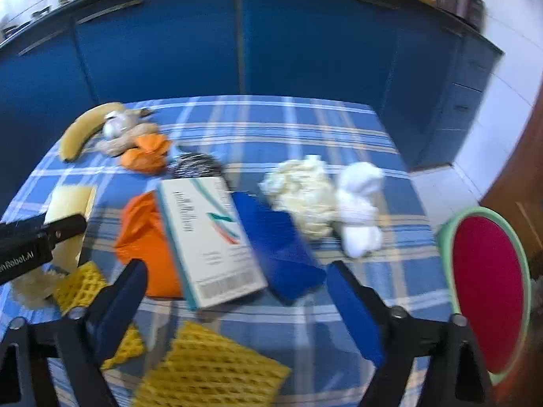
How far off is the white box at pixel (208, 238) from the blue packet at pixel (280, 245)?
Options: 46 mm | 29 mm
Answer: 46 mm
How far back from the lens is the white wad?
Options: 103 mm | 174 mm
Answer: 174 mm
How wide is the blue packet, so I know how far to open the claw?
Options: 21 mm | 49 mm | 32 mm | 14 mm
Answer: 32 mm
Guess how far the white box is from the lens.
Options: 280 mm | 152 mm
Answer: 152 mm
